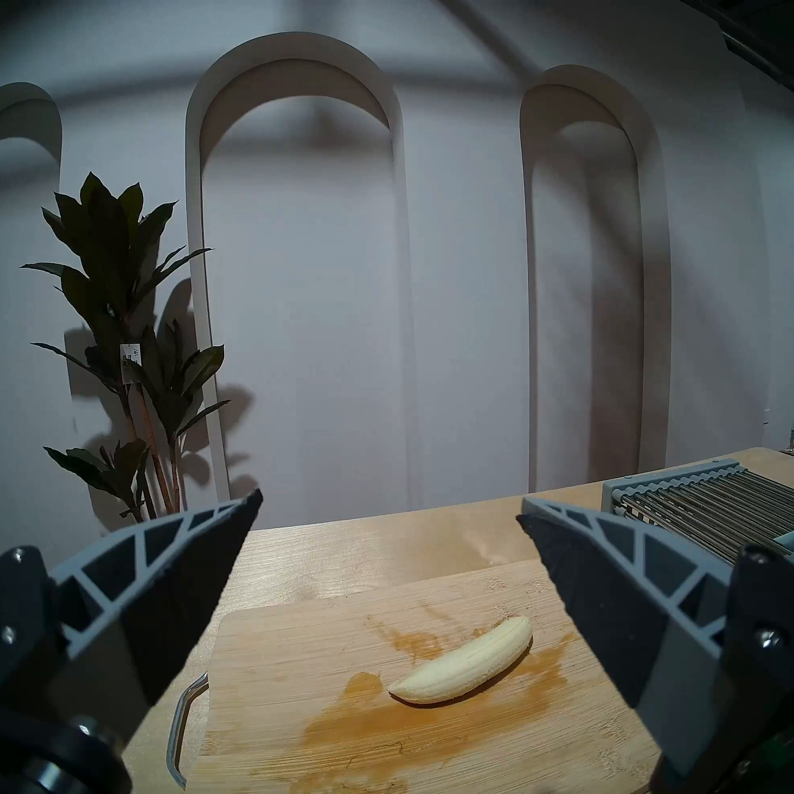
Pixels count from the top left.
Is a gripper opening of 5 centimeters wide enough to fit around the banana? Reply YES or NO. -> YES.
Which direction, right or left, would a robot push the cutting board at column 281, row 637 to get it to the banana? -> Right.
